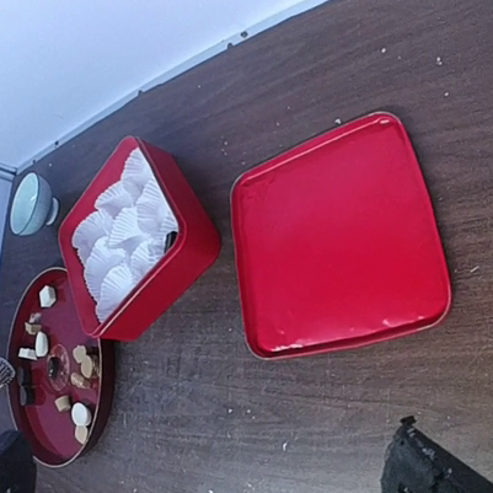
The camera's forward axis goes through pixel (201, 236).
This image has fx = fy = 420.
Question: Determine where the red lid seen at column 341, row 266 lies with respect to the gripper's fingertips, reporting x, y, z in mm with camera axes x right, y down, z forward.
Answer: (114, -29, 242)

